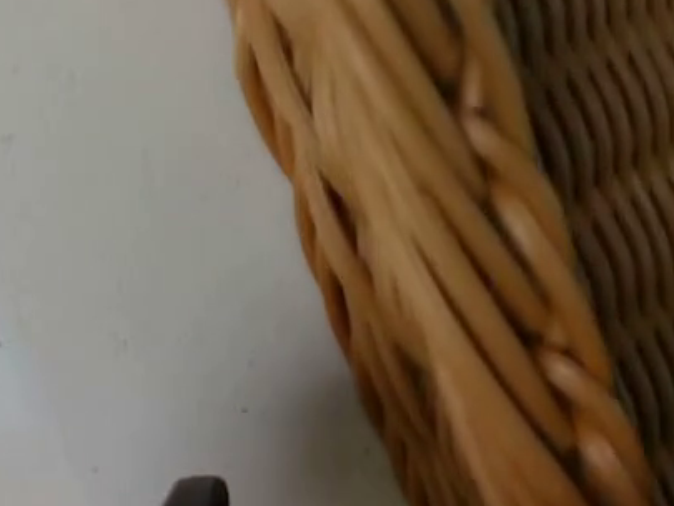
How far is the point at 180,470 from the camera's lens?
154mm

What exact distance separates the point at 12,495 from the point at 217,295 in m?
0.04

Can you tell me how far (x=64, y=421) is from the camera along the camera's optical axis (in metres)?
0.14

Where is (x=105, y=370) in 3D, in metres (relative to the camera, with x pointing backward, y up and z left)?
(-0.148, -0.017, 0.034)

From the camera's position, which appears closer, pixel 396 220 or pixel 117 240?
pixel 396 220

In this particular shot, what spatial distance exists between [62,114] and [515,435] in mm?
78

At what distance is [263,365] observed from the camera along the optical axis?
0.534 feet

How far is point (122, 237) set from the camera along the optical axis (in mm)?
150

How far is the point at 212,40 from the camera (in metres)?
0.16

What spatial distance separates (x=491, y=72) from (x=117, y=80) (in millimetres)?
64

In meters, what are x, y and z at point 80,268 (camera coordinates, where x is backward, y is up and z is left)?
(-0.146, -0.002, 0.037)

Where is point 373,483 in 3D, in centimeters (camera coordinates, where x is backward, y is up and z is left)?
(-17.5, -3.9, -0.6)

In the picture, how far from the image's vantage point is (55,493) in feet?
0.47

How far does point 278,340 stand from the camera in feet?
0.54

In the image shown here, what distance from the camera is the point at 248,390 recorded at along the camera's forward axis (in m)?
0.16

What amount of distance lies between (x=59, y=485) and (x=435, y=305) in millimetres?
65

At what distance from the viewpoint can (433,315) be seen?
0.372 ft

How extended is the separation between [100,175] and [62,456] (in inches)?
1.61

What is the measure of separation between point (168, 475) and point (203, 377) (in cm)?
1.6

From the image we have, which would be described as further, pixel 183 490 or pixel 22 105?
pixel 22 105
